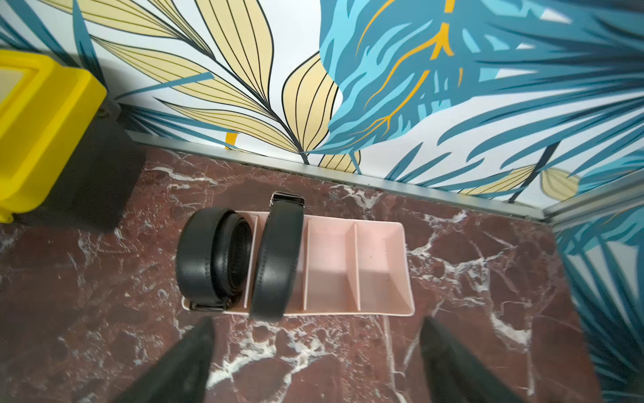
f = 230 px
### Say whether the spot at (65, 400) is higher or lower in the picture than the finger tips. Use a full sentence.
The spot at (65, 400) is lower in the picture.

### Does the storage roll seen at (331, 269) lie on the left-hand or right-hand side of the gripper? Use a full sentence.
In this image, the storage roll seen at (331, 269) sits on the gripper's right.

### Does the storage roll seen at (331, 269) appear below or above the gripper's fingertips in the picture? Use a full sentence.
In the picture, the storage roll seen at (331, 269) is above the gripper's fingertips.

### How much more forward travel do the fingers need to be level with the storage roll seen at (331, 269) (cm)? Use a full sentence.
The remaining forward travel before the fingers are even with the storage roll seen at (331, 269) is 21.8 centimetres.

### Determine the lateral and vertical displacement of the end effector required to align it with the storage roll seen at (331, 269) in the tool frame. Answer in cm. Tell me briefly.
Move 2.2 centimetres to the right and 17.2 centimetres down.

